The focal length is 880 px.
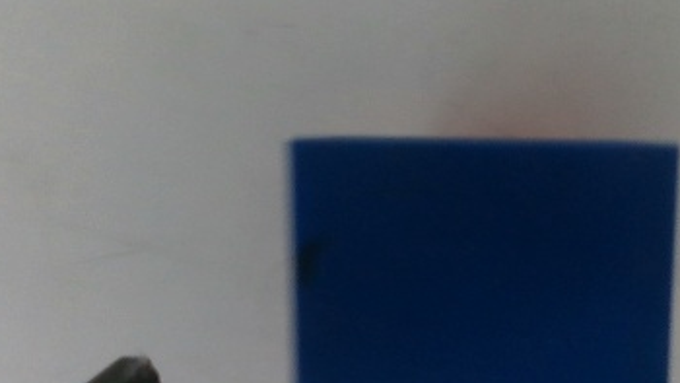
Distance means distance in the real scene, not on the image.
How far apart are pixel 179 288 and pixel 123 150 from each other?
43 millimetres

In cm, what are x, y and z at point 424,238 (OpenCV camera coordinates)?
(1.3, 0.7, 13.8)

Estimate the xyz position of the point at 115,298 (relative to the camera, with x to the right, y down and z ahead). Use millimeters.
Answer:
(-65, 31, 256)

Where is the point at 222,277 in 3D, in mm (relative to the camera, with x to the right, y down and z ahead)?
(-34, 24, 252)

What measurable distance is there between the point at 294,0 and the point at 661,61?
0.10 meters

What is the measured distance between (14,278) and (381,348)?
6.10 inches

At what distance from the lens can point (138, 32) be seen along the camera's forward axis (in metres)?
0.25

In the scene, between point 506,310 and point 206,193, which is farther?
point 206,193

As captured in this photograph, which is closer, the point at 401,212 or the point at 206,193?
the point at 401,212

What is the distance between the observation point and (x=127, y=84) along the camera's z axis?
0.25 meters

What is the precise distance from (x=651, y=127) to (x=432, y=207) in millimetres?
123

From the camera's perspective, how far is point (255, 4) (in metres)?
0.25

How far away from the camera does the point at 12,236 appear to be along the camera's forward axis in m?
0.26

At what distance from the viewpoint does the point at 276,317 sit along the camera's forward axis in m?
0.25

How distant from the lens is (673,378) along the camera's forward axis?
0.783ft

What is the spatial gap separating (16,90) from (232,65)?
63 mm

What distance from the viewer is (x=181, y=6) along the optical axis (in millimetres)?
249

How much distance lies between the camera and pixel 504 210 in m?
0.14

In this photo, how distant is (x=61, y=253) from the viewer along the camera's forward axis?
257 millimetres

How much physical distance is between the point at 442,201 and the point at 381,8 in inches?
4.65

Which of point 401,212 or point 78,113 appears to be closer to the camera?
point 401,212
